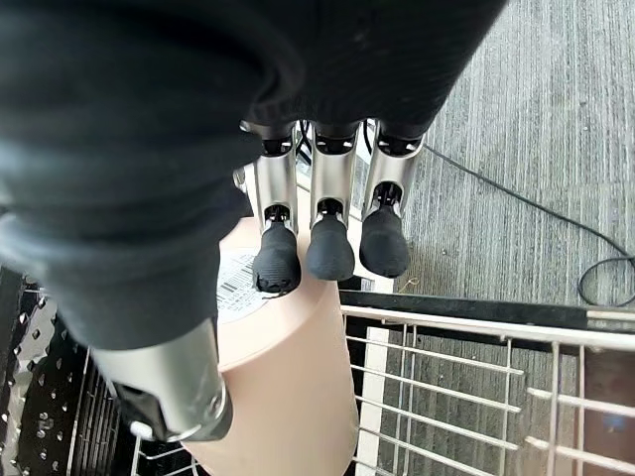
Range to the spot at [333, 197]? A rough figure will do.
About 15 centimetres
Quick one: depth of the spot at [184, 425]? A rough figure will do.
About 8 centimetres
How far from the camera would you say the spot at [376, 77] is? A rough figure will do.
About 7 centimetres
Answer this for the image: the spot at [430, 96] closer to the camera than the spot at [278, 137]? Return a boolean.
True
